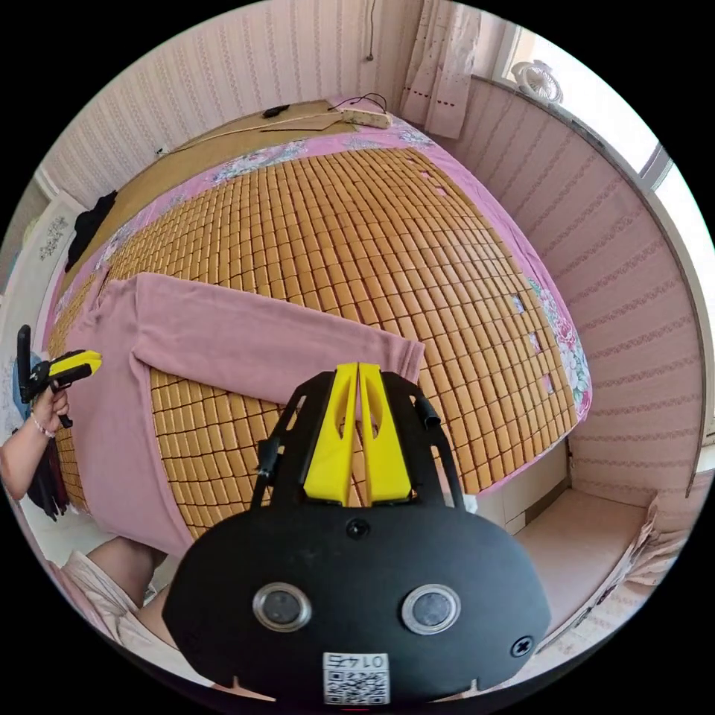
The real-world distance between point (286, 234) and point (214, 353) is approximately 24.2 cm.
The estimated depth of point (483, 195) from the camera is 38.6 cm.
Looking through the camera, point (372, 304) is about 30.1 cm away.
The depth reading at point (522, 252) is 35.1 cm.
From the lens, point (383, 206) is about 34.7 cm away.
